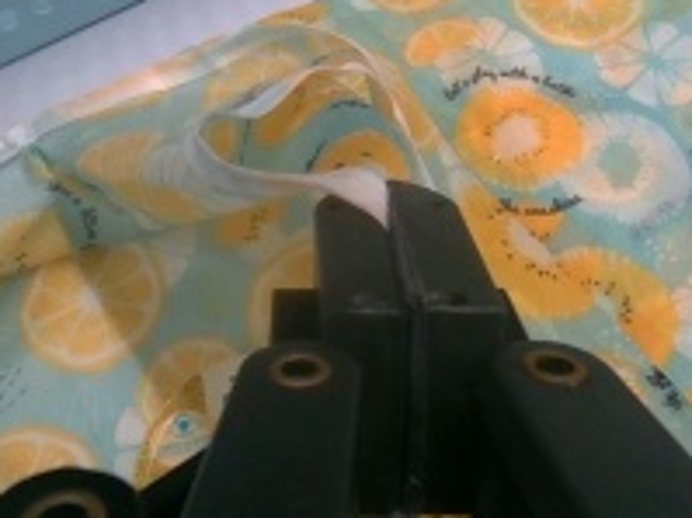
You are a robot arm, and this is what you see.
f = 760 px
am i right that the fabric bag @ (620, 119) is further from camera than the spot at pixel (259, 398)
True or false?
True
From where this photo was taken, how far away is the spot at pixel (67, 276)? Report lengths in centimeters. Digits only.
24.8
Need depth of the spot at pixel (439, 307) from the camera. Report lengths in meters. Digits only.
0.082
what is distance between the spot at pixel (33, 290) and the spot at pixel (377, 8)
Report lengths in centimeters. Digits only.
17.5
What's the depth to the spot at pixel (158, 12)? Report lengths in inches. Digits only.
12.6
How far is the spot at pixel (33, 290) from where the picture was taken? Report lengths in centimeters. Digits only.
24.5
